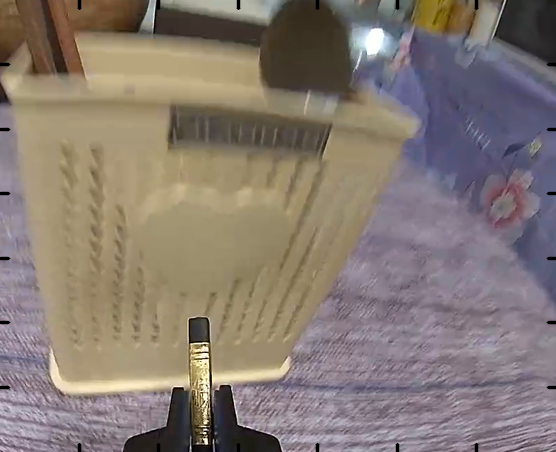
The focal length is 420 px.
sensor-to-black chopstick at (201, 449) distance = 0.098 m
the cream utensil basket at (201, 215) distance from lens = 0.141 m
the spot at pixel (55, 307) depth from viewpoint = 0.147 m
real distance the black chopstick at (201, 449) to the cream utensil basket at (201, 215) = 0.076 m
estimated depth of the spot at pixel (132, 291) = 0.154 m
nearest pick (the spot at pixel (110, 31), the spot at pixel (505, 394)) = the spot at pixel (505, 394)
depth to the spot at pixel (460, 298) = 0.347 m
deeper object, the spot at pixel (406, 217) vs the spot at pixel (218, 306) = the spot at pixel (406, 217)
